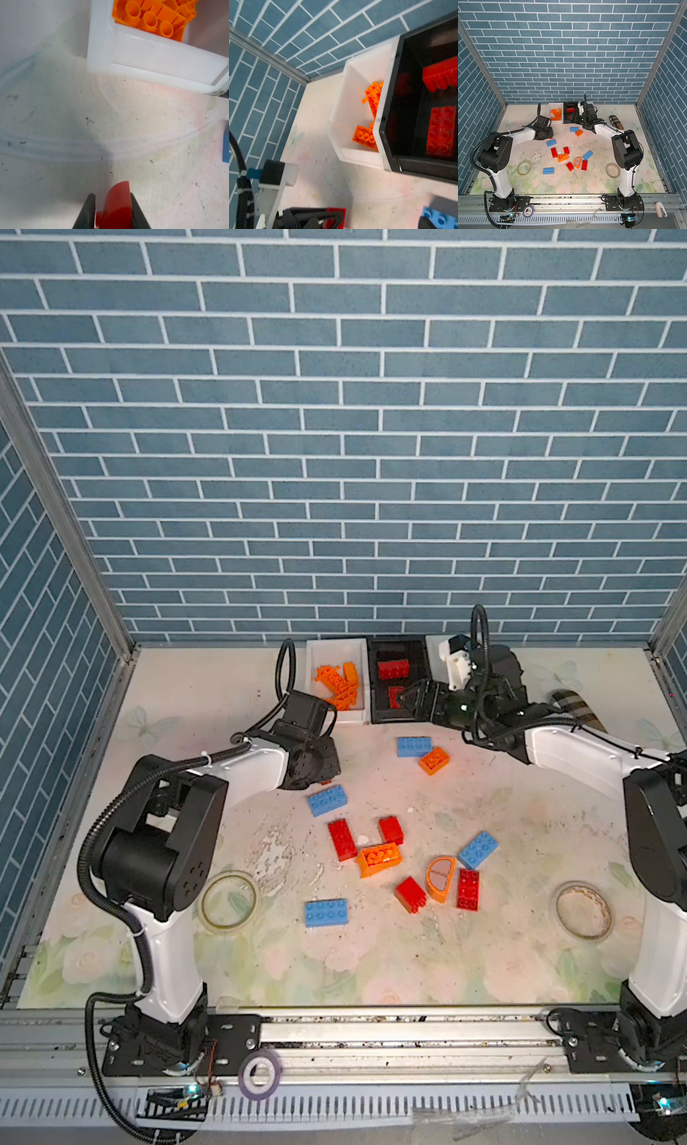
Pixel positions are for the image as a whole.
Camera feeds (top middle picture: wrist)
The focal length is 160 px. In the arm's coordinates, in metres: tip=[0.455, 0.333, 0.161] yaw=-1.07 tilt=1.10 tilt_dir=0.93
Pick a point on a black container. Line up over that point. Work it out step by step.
Black container: pixel (440, 170)
Spot straight below the gripper: (440, 223)
Offset right in the picture ≈ 0.023 m
Offset up in the picture ≈ 0.051 m
Picture right, in the arm's axes = (cos(yaw), sin(yaw)) = (cos(-1.07), sin(-1.07)) = (0.480, -0.877)
Picture up, in the arm's axes = (-sin(yaw), cos(yaw)) = (0.877, 0.480)
Move = offset right × picture right + offset up × picture up = 0.023 × (0.480, -0.877) + 0.051 × (0.877, 0.480) = (0.056, 0.004) m
Target = tip + move = (0.455, 0.333) + (0.056, 0.004) = (0.511, 0.337) m
Length of the move = √(0.056² + 0.004²) = 0.056 m
Lined up already (within 0.02 m)? 0.056 ≥ 0.02, so no
